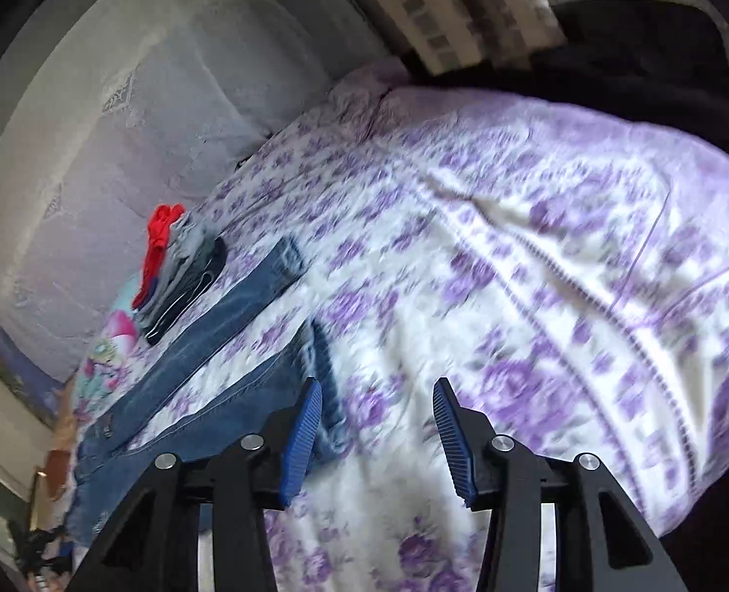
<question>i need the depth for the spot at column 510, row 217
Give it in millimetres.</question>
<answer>201 millimetres</answer>
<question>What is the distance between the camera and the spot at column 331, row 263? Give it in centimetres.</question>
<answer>30.3 centimetres</answer>
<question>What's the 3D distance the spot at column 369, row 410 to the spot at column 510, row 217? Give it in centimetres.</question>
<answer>16.6 centimetres</answer>
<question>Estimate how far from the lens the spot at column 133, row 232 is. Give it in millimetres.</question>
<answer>772 millimetres</answer>
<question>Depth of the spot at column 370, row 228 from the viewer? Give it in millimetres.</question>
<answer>310 millimetres</answer>
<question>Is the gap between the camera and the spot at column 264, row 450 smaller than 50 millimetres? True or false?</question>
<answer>False</answer>
